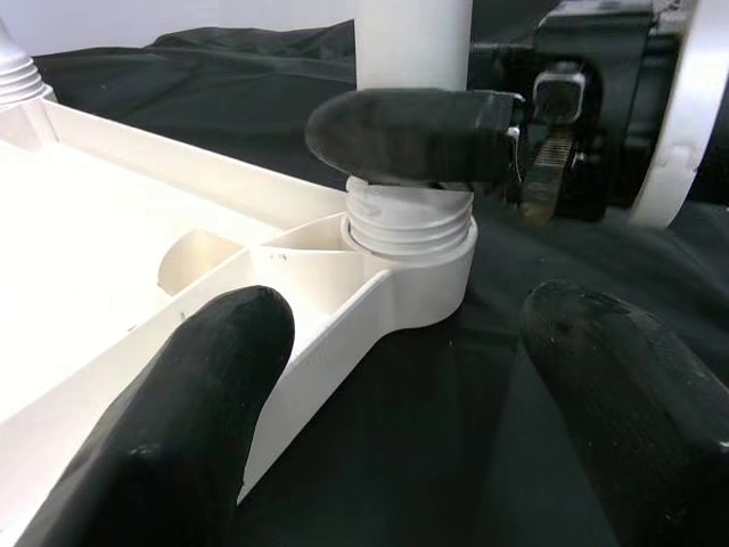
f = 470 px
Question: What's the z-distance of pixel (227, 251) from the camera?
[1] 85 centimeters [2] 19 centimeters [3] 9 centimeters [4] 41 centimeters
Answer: [2] 19 centimeters

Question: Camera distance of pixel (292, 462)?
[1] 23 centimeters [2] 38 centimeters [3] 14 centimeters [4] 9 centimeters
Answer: [3] 14 centimeters

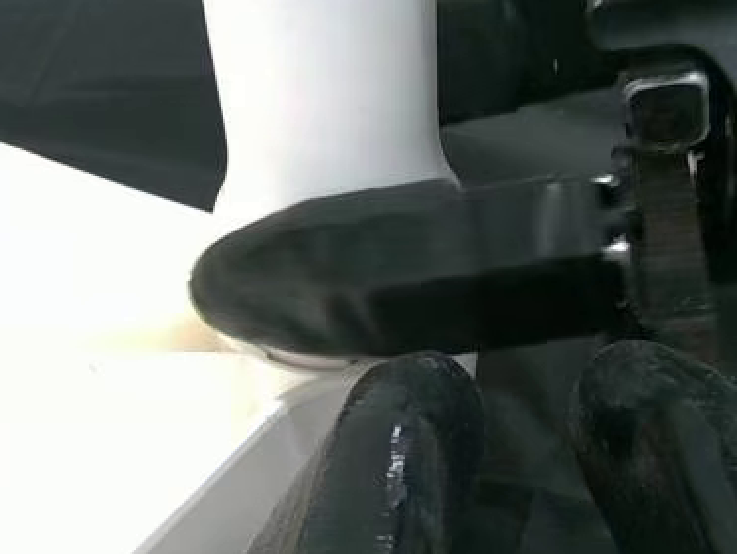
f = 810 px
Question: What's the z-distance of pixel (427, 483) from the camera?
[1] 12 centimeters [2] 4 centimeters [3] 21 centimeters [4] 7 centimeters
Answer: [4] 7 centimeters

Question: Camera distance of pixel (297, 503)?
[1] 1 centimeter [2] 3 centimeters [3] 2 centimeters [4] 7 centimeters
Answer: [4] 7 centimeters

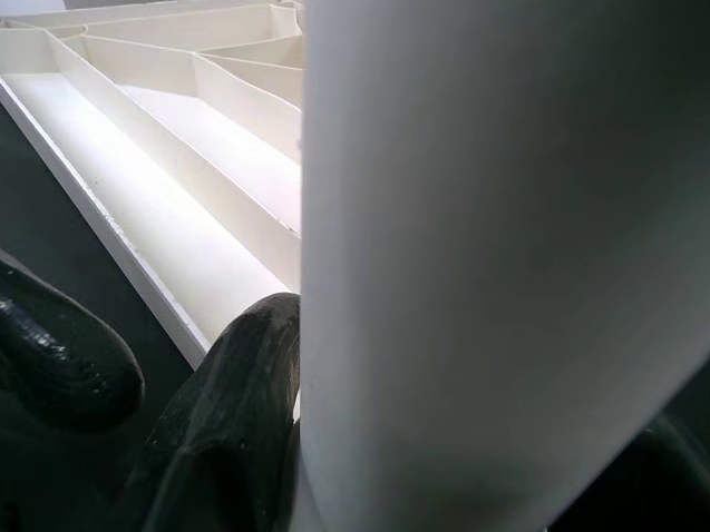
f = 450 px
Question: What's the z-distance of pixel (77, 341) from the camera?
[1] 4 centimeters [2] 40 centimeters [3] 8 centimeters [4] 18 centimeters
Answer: [3] 8 centimeters

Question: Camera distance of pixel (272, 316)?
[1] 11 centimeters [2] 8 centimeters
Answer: [2] 8 centimeters

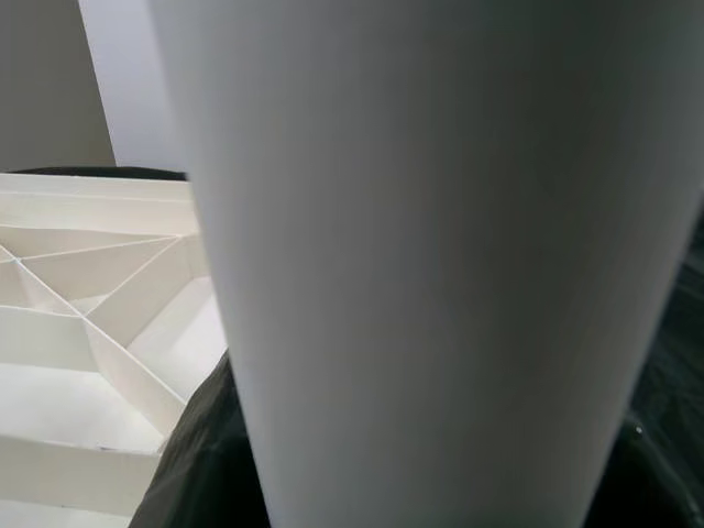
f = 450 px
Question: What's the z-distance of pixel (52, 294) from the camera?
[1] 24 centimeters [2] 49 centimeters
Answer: [1] 24 centimeters

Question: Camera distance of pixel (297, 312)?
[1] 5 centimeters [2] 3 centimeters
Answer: [1] 5 centimeters

